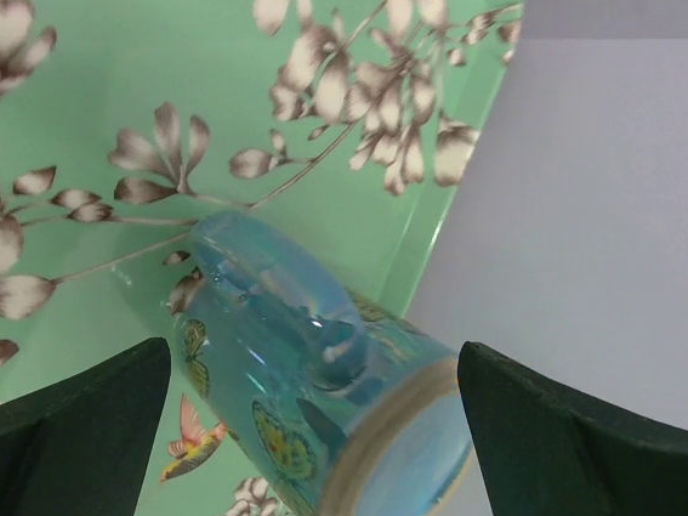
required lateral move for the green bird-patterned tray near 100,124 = left
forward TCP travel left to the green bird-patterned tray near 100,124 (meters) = 0.070
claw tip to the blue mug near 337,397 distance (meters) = 0.016
